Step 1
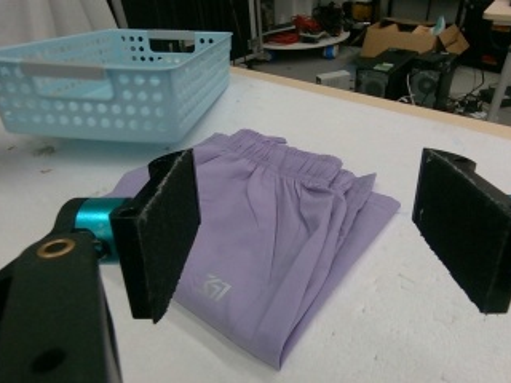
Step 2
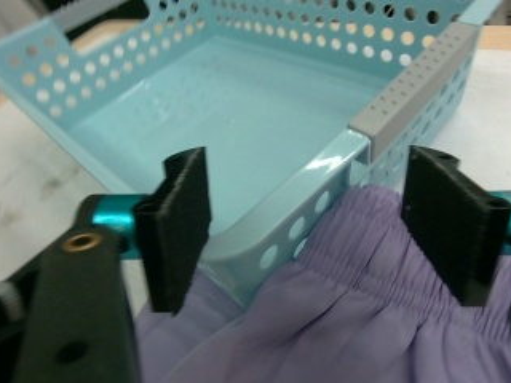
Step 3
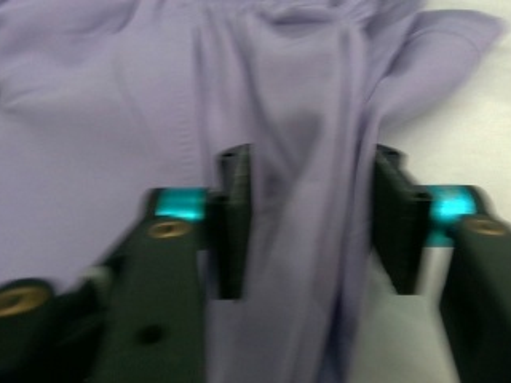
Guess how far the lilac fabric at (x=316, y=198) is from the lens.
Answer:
9.3 cm
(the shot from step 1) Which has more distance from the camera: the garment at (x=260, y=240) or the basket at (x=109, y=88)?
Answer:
The basket
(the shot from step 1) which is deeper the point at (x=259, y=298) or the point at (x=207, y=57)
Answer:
The point at (x=207, y=57)
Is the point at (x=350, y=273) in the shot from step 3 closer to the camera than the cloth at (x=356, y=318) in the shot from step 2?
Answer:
Yep
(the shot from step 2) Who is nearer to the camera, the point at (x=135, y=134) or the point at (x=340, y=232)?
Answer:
The point at (x=340, y=232)
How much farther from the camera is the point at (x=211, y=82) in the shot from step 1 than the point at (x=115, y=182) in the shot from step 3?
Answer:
36.6 cm
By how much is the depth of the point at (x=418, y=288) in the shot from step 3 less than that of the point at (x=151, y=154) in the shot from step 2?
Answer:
19.5 cm
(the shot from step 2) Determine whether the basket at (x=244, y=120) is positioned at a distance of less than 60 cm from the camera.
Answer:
Yep
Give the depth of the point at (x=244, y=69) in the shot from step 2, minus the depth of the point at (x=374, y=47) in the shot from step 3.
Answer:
21.2 cm
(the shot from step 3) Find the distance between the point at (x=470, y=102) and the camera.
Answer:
11.3 cm
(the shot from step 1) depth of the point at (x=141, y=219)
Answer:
7.5 cm
